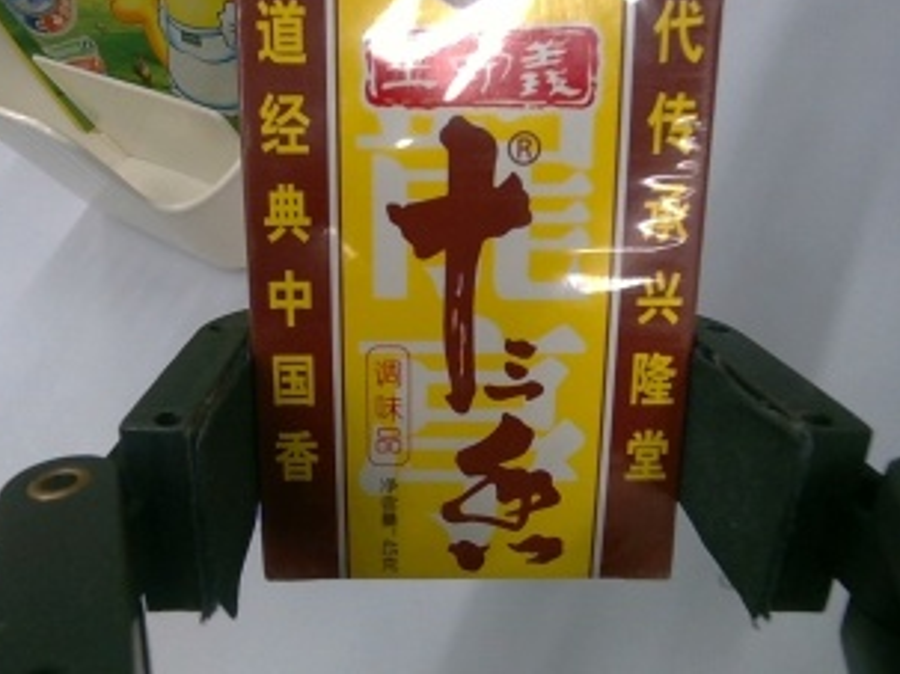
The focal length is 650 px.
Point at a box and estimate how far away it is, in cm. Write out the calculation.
Location: (479, 96)
Edges: (250, 270), (696, 270)
Span in pixels = 696 - 250 = 446 px
Real span ~ 5.2 cm
Distance from the camera = focal length * real span / span in pixels = 650 * 5.2 / 446 = 7.6 cm
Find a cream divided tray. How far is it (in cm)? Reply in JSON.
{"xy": [152, 164], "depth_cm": 29.7}
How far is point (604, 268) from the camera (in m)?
0.074
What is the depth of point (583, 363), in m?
0.076
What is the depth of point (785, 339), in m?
0.176
